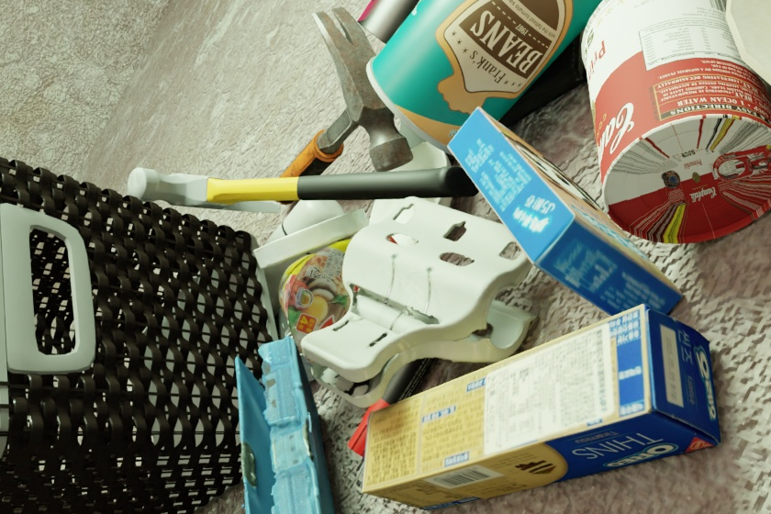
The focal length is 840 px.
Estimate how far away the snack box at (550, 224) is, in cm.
47.5
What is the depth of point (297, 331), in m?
0.716
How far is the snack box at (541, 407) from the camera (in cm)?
44.6
